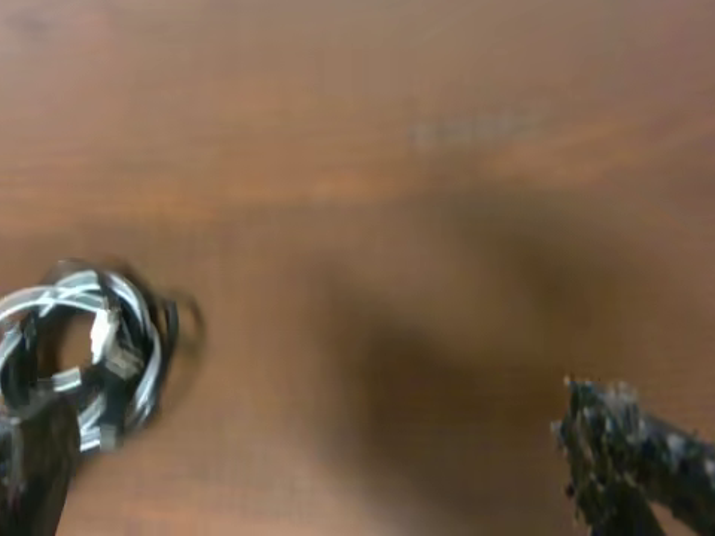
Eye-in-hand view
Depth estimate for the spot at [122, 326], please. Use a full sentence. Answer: From the viewpoint of this photo, the spot at [122, 326] is 9.1 inches away.
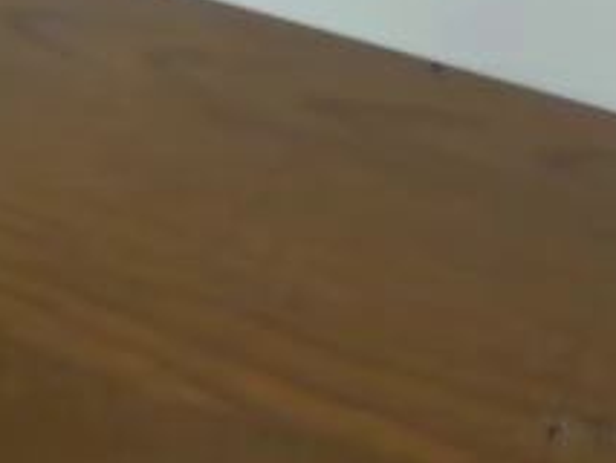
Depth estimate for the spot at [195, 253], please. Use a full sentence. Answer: From the viewpoint of this photo, the spot at [195, 253] is 15.9 inches away.
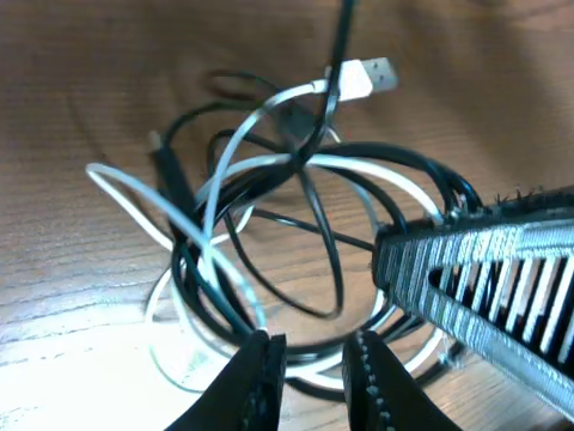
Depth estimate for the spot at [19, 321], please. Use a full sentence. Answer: From the viewpoint of this photo, the spot at [19, 321] is 7.4 inches away.
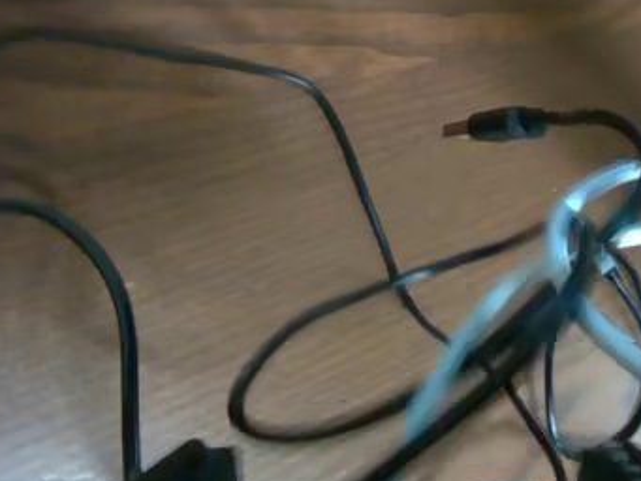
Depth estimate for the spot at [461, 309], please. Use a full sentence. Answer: From the viewpoint of this photo, the spot at [461, 309] is 10.9 inches away.
